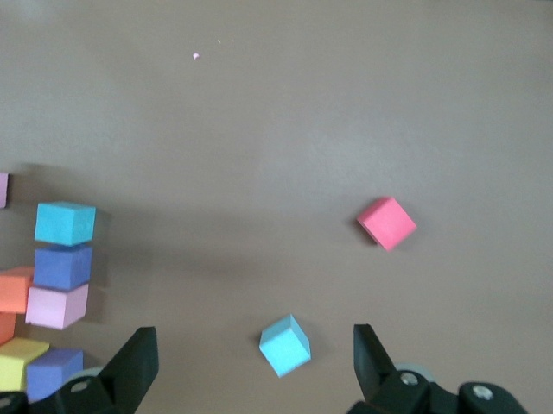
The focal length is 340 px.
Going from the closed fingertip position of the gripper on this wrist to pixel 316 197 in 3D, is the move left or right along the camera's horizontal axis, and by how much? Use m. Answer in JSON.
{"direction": "right", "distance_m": 0.076}

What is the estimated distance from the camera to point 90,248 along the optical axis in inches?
23.06

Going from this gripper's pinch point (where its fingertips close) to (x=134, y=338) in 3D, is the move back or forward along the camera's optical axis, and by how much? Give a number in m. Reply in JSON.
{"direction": "back", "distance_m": 0.031}

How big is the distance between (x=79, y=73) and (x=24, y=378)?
1.723 ft

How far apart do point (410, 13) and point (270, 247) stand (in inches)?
17.87

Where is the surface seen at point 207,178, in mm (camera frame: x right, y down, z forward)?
(-121, -52, 575)

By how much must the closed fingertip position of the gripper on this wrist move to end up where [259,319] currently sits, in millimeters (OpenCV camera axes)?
(-22, 137, 425)

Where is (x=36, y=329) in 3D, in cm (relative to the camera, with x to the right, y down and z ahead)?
(-44.2, 22.2, 60.5)

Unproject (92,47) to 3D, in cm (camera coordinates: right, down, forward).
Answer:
(-31.7, -27.5, 56.6)

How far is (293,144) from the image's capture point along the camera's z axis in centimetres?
56.6

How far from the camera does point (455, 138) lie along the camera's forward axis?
55.6 cm

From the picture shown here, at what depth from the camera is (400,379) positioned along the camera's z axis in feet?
0.341

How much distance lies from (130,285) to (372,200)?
17.75 inches

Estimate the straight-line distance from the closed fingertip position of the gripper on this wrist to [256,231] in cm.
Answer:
41.6

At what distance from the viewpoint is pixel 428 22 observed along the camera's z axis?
21.42 inches

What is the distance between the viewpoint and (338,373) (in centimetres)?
59.0

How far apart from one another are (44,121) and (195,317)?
43.4 cm

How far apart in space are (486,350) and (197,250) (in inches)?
21.01

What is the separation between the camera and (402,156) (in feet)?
1.841

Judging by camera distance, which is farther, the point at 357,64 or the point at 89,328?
the point at 89,328

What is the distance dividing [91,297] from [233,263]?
0.267 metres

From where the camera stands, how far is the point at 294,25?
552 millimetres

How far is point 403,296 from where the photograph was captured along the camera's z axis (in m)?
0.577

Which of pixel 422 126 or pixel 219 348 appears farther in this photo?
pixel 219 348

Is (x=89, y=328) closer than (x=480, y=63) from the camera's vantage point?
No
